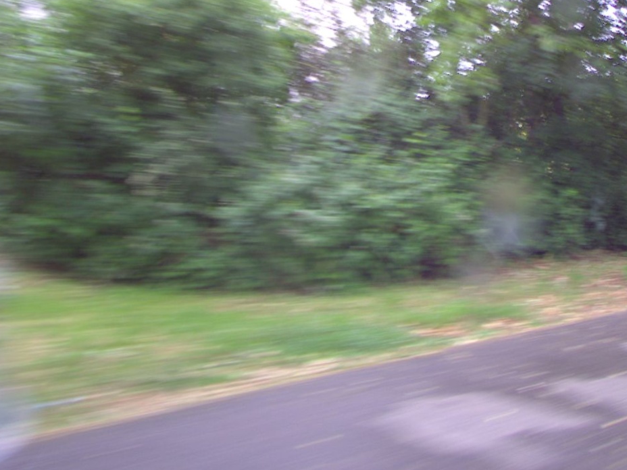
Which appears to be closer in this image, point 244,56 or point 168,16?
point 168,16

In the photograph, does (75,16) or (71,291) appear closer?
(71,291)

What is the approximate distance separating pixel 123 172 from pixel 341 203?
3344 millimetres

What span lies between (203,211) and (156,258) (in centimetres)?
92

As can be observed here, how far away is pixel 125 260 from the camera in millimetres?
9788

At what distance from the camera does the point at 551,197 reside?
1322 centimetres

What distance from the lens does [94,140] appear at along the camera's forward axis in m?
10.4

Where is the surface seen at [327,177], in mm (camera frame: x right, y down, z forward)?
(218, -839, 10183)

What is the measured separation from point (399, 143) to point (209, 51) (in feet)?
13.7

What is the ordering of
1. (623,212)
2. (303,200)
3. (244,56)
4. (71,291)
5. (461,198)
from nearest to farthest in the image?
(71,291), (303,200), (244,56), (461,198), (623,212)

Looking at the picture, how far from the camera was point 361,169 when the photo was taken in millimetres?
10453

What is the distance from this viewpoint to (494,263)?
1159 cm

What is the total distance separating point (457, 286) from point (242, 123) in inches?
174

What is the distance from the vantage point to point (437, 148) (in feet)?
44.0

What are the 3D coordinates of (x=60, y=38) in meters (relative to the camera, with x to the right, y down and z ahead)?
(-3.78, -2.88, 10.65)

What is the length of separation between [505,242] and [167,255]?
5.77m

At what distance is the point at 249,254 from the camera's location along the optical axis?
31.5 ft

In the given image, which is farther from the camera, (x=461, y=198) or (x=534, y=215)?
(x=534, y=215)

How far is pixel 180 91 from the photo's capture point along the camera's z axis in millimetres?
10646

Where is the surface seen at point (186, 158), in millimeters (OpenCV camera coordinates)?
(-1754, -1051, 9754)

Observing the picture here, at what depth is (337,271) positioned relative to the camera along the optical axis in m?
9.27

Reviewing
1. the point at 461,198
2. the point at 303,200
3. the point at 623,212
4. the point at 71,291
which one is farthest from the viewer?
the point at 623,212

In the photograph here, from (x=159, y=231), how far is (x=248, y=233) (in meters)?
1.17
